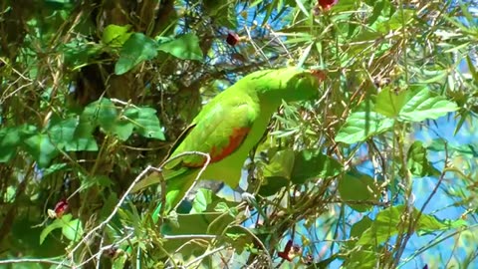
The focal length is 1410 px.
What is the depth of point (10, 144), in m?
2.33
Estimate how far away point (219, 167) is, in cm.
223.2
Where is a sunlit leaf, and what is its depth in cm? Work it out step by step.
Position in the image: (424, 106)
Endpoints: (401, 108), (455, 104)
Apparent size = sqrt((455 - 401)^2 + (108 - 104)^2) = 54 px
Physical size: about 7.5 cm
Depth = focal length * physical size / apparent size = 1410 * 7.5 / 54 = 195.8 cm
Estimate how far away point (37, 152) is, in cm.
230.2
